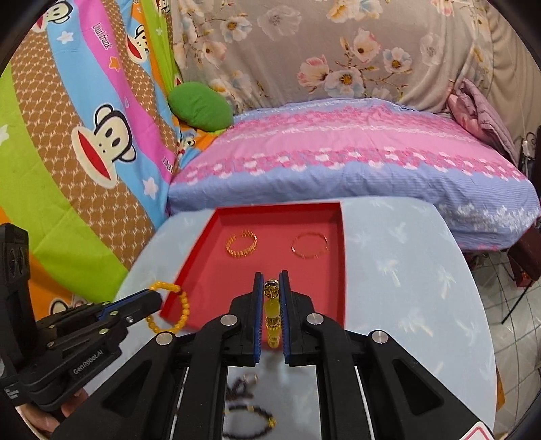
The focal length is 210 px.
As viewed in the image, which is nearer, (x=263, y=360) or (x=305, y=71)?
(x=263, y=360)

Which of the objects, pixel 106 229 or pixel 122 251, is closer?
pixel 106 229

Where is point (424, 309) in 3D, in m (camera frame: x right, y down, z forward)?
(0.207, 0.111, 0.212)

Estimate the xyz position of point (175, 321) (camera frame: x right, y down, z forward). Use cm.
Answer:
(-13.3, 13.0, 24.8)

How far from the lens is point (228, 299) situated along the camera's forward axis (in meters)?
0.301

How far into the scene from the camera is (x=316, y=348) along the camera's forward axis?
62mm

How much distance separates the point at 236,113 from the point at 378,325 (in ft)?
3.928

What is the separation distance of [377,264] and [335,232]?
9.9cm

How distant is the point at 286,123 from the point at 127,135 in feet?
2.078

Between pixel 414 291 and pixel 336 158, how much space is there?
0.376 m

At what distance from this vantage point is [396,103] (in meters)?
0.854

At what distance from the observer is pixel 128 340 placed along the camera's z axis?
262 mm

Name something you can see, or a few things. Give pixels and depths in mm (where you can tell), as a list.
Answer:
- bead bracelet [184, 306]
- tray [304, 287]: 290 mm

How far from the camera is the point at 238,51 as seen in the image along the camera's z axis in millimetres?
793

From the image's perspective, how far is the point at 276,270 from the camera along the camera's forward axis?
0.325m

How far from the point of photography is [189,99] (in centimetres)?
76.0

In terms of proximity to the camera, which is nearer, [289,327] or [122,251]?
[289,327]

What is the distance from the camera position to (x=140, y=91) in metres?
0.489
